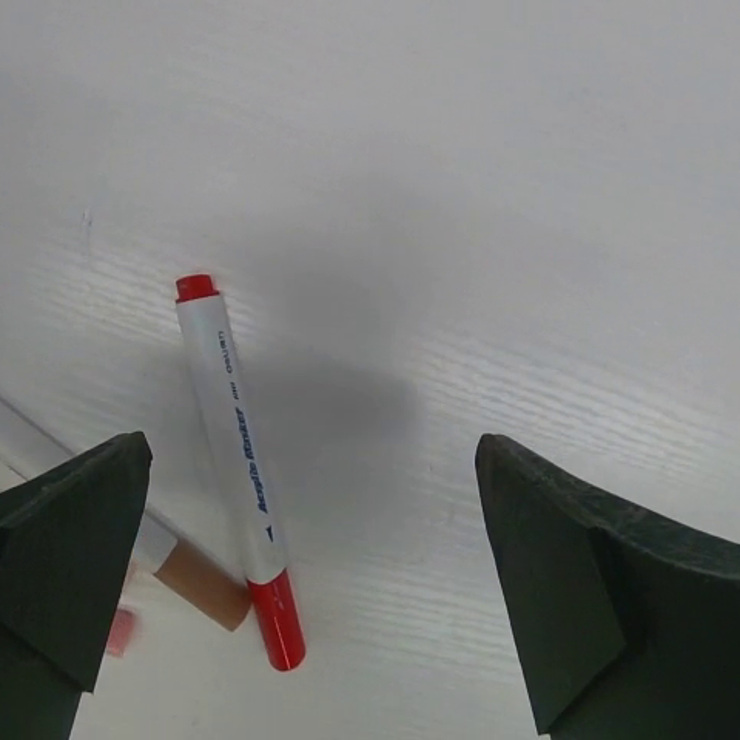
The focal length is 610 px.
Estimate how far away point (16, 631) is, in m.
0.09
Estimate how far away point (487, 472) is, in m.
0.14
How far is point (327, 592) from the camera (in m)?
0.19
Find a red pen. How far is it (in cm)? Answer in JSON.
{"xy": [236, 464], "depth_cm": 18.3}
